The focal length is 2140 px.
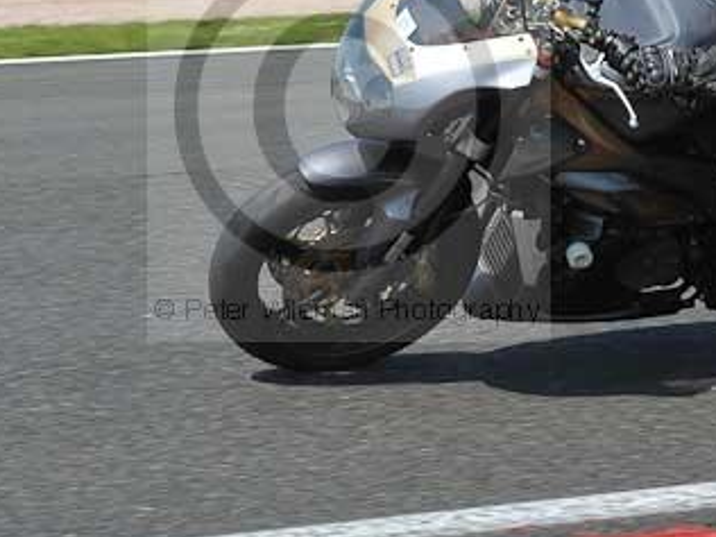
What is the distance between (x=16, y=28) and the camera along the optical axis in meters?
15.3

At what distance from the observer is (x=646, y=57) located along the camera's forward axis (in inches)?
199

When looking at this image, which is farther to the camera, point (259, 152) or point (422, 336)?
point (259, 152)

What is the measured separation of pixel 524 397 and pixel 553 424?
0.80 ft

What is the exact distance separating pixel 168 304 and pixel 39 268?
678mm

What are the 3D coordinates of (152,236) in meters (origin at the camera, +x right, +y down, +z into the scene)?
(-0.73, -0.11, 7.64)

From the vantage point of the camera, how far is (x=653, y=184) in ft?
17.9

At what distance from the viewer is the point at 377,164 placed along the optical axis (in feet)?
17.5

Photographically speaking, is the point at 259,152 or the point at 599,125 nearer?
the point at 599,125

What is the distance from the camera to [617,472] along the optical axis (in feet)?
16.6

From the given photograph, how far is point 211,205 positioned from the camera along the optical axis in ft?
27.3

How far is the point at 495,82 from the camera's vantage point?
5.21 m

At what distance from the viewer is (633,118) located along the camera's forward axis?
208 inches

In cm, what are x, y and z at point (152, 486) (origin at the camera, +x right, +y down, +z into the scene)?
(-48, 50, 501)

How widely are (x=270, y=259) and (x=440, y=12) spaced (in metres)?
0.77

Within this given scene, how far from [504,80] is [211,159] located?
13.7ft

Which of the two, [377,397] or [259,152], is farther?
[259,152]

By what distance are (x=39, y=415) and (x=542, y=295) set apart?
4.36 feet

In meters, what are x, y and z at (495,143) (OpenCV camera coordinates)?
(0.34, -0.31, 5.33)

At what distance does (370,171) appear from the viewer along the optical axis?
5.34 meters

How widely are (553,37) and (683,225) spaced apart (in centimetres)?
70
